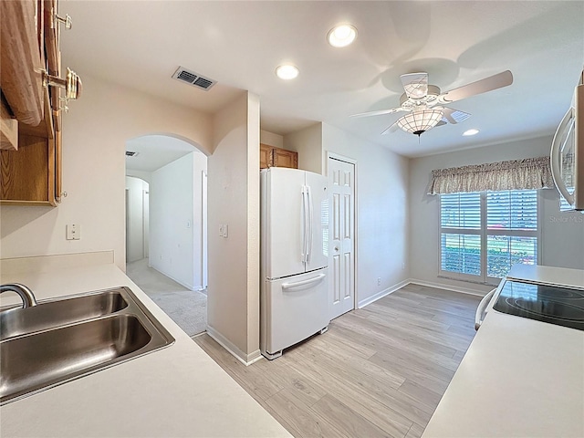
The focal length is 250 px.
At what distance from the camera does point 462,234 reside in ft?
14.6

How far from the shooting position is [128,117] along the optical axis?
2.16m

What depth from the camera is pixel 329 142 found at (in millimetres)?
3197

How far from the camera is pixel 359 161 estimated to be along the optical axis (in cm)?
368

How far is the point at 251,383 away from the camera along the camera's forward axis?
200 cm

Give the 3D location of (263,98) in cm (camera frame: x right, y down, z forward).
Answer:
(-28, -119, 243)

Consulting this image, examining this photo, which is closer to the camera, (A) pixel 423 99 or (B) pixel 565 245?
(A) pixel 423 99

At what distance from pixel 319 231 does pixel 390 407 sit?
1.61m

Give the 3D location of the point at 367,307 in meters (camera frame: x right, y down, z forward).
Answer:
(1.12, 1.32, 3.66)

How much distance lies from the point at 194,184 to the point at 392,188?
11.9ft

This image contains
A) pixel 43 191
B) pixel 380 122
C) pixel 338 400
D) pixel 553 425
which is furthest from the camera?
pixel 380 122

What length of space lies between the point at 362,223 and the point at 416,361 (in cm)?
193

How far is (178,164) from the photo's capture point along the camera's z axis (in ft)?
16.5

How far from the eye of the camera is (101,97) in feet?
6.64

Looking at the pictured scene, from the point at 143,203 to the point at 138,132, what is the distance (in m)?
6.46

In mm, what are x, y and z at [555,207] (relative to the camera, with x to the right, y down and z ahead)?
(3835, -166, 3584)

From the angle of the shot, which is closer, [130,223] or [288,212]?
[288,212]

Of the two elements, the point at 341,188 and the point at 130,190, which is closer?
the point at 341,188

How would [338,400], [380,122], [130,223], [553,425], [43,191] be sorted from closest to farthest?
[553,425] → [43,191] → [338,400] → [380,122] → [130,223]

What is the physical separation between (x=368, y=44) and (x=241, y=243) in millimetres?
1852

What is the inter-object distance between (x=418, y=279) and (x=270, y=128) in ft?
13.4

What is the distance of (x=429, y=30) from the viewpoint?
5.00 feet

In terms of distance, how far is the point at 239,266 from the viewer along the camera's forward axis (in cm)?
237
